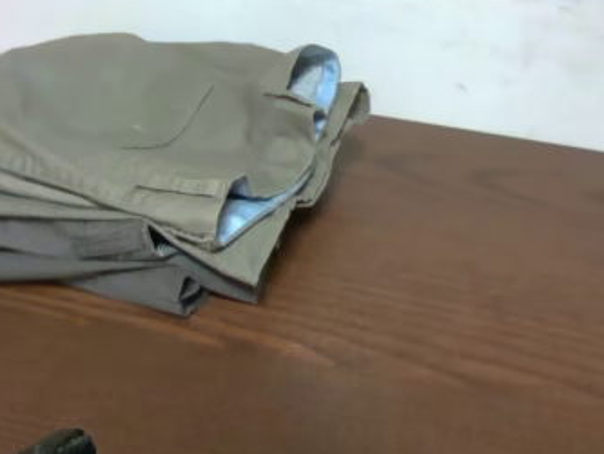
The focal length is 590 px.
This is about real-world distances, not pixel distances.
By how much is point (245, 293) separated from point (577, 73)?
1.314 ft

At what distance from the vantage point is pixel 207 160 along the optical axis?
419 mm

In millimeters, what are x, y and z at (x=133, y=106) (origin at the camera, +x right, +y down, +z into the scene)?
(-126, -92, 473)

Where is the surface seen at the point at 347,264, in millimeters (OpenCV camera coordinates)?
(32, 25, 398)

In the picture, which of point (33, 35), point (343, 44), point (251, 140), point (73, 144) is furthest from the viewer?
point (33, 35)

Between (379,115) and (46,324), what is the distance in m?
0.388

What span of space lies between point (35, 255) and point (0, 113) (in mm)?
106

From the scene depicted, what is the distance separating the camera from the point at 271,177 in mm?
404

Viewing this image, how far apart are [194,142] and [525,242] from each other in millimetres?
258

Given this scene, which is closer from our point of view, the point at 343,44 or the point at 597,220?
the point at 597,220

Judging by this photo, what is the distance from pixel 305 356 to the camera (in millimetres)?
326

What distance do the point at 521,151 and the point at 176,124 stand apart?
32.5 cm

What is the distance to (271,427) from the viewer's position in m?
0.286

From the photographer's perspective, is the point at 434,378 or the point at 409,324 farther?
the point at 409,324

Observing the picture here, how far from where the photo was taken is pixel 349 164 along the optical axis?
517 millimetres

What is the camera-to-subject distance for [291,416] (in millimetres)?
291

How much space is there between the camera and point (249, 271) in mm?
333

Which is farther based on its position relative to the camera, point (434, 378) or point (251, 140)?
point (251, 140)

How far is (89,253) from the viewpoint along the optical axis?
1.107 feet

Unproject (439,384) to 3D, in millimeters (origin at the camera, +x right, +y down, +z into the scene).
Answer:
(75, 86, 312)

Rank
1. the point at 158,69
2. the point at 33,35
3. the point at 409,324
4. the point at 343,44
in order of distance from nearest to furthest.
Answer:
the point at 409,324
the point at 158,69
the point at 343,44
the point at 33,35

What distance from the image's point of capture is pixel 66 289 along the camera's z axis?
363mm

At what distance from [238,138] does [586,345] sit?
0.281 metres
